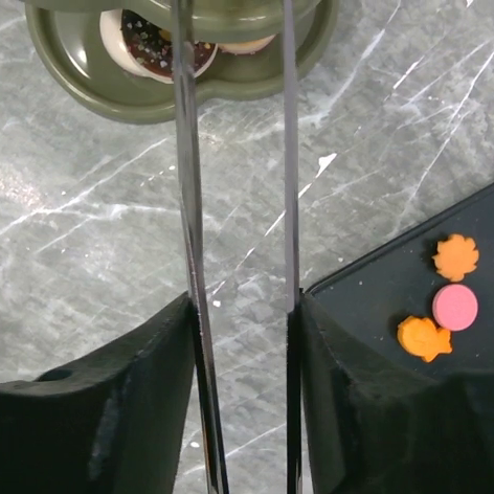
Which way the olive-green three-tier stand located at (63,26) moves to reach the fish-shaped orange pastry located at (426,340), left or right in the image: right.
Considering only the image's vertical axis, the way the fish-shaped orange pastry lies from the olive-green three-tier stand located at (63,26) is down.
